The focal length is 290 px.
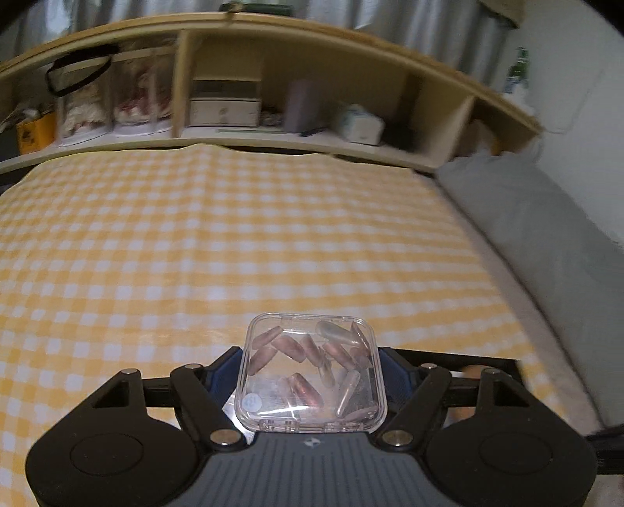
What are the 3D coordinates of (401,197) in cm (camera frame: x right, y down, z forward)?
(18.8, -18.2, 56.9)

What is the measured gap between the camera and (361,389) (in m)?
0.117

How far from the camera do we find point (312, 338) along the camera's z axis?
0.136 meters

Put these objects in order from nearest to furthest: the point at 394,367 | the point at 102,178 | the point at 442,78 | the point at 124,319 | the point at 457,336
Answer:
the point at 394,367, the point at 124,319, the point at 457,336, the point at 102,178, the point at 442,78

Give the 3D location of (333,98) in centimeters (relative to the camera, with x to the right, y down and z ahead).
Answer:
(6.3, -54.7, 72.9)

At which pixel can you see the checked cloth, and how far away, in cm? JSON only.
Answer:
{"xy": [234, 234], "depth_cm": 39.4}

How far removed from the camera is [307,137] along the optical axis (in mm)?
644

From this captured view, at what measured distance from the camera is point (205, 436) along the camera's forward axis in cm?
6.0

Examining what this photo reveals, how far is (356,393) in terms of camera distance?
0.379ft

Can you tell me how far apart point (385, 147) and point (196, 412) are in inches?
31.93

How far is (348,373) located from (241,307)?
0.717ft

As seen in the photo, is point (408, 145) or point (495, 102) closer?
point (495, 102)

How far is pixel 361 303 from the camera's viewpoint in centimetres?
35.6

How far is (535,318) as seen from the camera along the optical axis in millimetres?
422

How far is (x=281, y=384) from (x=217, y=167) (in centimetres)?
48.0

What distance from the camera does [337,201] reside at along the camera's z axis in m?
0.495

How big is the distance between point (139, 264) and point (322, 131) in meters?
0.596

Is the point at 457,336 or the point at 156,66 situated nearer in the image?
the point at 457,336
